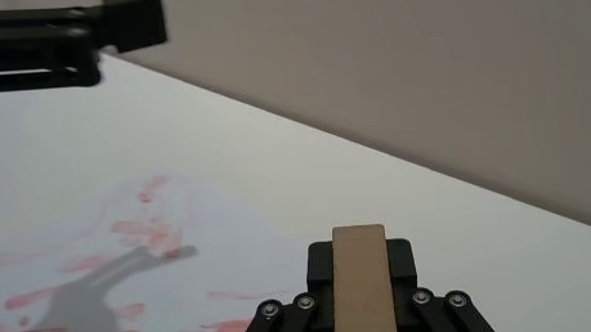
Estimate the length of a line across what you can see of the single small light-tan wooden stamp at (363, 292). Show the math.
True size ≈ 1.6 cm
Endpoints: (334, 294), (392, 291)
Size in pixels = √((392 − 334)² + (294 − 291)²) = 58 px
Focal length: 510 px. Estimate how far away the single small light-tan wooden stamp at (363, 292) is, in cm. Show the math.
Distance from the camera = focal length × true size ÷ size in pixels = 510 × 1.6 ÷ 58 = 14.1 cm
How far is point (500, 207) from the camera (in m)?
0.391
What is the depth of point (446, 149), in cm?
42.6
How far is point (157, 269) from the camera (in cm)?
33.1
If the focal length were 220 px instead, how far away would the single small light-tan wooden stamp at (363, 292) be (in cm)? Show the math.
Distance from the camera = focal length × true size ÷ size in pixels = 220 × 1.6 ÷ 58 = 6.1 cm
